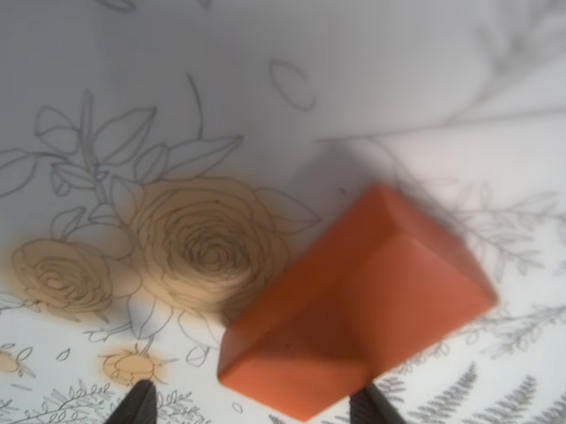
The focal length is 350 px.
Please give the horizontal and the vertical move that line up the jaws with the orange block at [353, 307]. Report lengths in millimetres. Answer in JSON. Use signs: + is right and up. {"right_mm": 21, "up_mm": 38}
